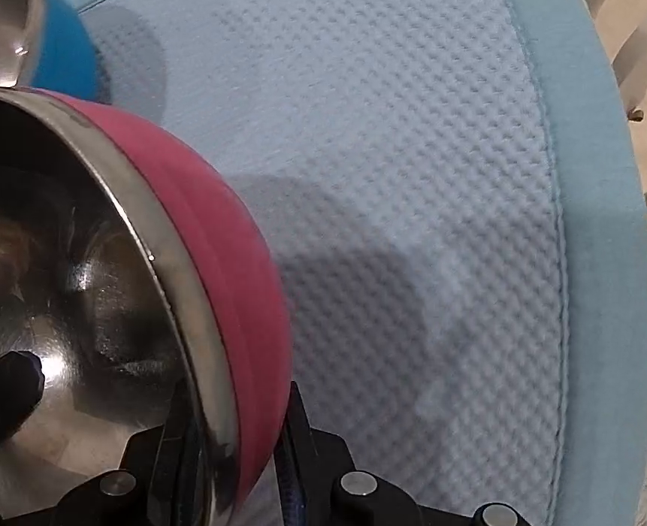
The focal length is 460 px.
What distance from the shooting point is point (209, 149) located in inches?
5.71

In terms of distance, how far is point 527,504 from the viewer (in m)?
0.11

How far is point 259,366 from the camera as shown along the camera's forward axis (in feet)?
0.26

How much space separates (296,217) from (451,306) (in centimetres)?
5.1

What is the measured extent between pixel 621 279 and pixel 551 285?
0.02 metres

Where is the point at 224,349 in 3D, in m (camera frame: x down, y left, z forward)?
(0.013, 0.015, 0.069)

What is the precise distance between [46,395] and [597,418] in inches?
6.41

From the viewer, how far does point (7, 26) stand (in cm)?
13.1

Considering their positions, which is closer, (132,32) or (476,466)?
(476,466)

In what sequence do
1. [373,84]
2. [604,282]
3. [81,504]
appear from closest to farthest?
[81,504], [604,282], [373,84]

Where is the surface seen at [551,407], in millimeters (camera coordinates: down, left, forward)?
(38, -65, 113)

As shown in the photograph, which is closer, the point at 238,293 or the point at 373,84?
the point at 238,293

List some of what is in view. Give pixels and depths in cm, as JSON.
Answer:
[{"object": "blue mat", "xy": [411, 136], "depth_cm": 13.1}, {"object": "pink bowl", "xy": [216, 286], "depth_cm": 7.0}]

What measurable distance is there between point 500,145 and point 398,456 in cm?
9.1

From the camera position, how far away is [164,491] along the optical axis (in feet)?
0.23

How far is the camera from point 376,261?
0.13 m

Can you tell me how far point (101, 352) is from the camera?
0.12 meters

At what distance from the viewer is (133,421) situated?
11.8 centimetres
